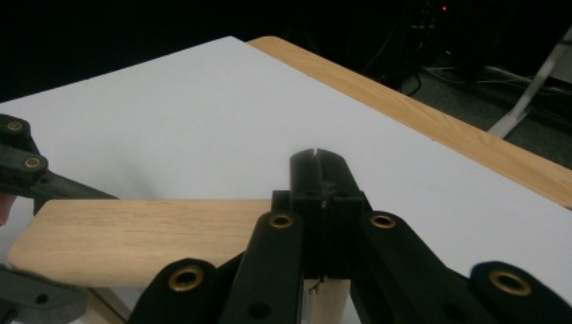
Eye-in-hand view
Work out how much farther pixel (65, 100) lies from the camera than pixel (417, 213) does. Report lengths in millimetres. Tell me briefly. About 122 mm further away.
Work out how much farther pixel (286, 65) lies from the camera than pixel (217, 142) does. Report lengths in millimetres. Tell me briefly. About 140 mm further away.
Tell me how far into the scene pixel (193, 170) sits, measured from the camera. Report lengths in millimetres. Tell me briefly. About 295 mm from the camera.
Give me the depth of pixel (426, 182). Report lengths in millimetres. Tell me briefly. 289 mm from the camera.
Is pixel (194, 70) out past 700 mm from the camera? (Y/N) N
Q: distance between pixel (65, 100) and pixel (417, 213) (millimetres)? Tell me briefly. Best guess: 444 mm.
